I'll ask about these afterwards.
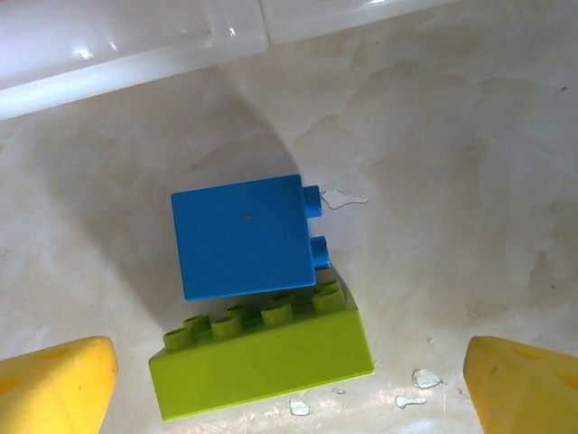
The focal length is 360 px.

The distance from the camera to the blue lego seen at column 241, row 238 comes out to 101 millimetres.
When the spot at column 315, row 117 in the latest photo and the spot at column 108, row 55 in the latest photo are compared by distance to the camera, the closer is the spot at column 108, row 55 in the latest photo.
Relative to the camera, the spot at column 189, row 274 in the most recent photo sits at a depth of 102 millimetres.
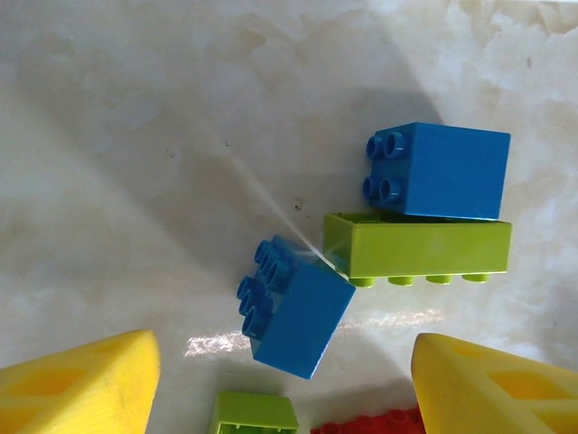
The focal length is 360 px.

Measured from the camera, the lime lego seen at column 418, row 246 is 125 millimetres away.
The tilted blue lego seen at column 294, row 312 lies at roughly 104 millimetres from the camera.
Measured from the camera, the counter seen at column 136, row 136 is 133 millimetres away.
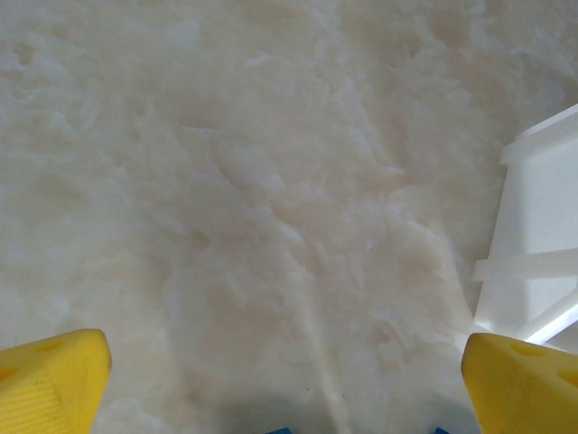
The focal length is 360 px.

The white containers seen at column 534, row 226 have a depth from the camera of 209 millimetres.
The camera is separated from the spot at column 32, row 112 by 197 millimetres.
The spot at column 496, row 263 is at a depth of 216 millimetres.
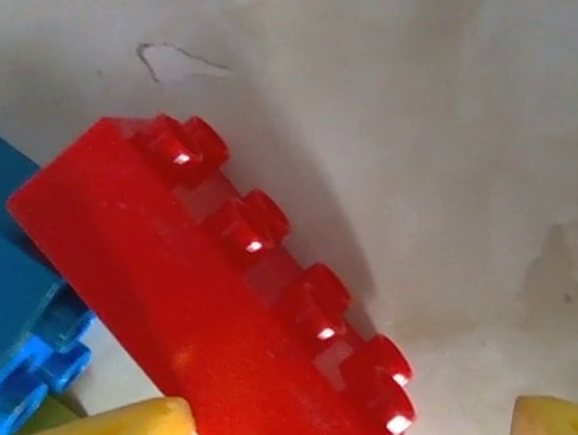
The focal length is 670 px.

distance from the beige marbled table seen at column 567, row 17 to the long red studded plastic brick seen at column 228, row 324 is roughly 76 millimetres
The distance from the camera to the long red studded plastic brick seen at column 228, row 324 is 94 millimetres.
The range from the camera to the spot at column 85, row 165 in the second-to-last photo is 197 millimetres.
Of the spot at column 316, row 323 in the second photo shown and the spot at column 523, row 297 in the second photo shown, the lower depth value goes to the spot at column 316, row 323 in the second photo shown.
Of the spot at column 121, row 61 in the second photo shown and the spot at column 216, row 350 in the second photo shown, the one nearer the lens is the spot at column 121, row 61 in the second photo shown.
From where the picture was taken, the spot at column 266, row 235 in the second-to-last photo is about 211 millimetres away.
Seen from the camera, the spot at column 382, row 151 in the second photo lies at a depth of 138 millimetres.
